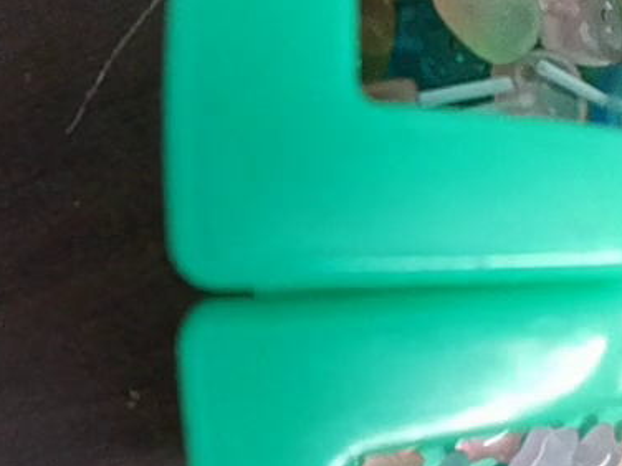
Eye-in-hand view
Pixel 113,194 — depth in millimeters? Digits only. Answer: 105
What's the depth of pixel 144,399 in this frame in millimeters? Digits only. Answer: 111
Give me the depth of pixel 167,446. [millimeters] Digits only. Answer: 113
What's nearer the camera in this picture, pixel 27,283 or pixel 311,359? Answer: pixel 311,359
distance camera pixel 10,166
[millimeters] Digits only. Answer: 101
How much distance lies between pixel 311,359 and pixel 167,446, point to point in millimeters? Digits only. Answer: 79
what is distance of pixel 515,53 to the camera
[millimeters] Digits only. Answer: 99
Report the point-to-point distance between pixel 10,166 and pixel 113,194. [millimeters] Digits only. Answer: 23
